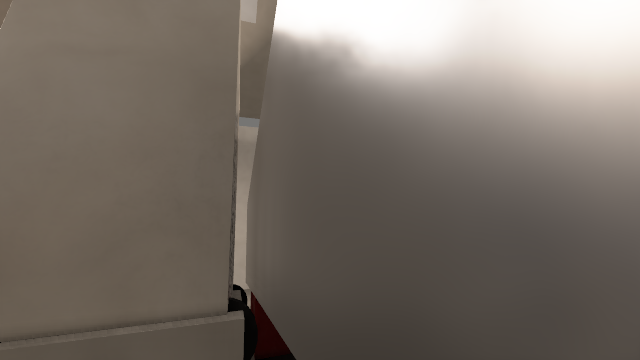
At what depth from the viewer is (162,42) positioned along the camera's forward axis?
1035 millimetres

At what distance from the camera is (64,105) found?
852 millimetres

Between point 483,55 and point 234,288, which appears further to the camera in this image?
point 234,288

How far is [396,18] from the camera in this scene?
0.421ft

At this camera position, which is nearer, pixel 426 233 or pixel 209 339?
pixel 426 233

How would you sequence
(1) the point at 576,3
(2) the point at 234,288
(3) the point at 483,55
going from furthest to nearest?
(2) the point at 234,288, (3) the point at 483,55, (1) the point at 576,3

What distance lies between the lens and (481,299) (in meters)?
0.08

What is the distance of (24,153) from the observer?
776 millimetres

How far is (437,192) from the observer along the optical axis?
9.8 centimetres

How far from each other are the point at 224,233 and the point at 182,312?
257mm

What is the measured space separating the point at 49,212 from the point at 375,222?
1.03m

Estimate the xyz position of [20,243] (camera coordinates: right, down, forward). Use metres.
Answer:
(-0.840, 0.178, 0.707)

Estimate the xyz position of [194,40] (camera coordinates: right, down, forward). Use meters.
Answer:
(-0.539, -0.599, 1.082)

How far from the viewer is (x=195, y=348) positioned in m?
0.67

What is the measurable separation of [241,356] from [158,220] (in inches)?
19.29

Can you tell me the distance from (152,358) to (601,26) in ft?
2.94

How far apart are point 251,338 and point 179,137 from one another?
0.75m

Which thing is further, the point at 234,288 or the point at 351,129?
the point at 234,288

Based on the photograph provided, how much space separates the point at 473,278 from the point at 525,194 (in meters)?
0.03

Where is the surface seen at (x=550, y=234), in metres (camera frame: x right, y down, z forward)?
(0.057, 0.013, 0.062)

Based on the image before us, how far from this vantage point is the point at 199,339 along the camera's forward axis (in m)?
0.68

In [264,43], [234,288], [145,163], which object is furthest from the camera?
[264,43]

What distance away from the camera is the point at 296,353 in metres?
0.31
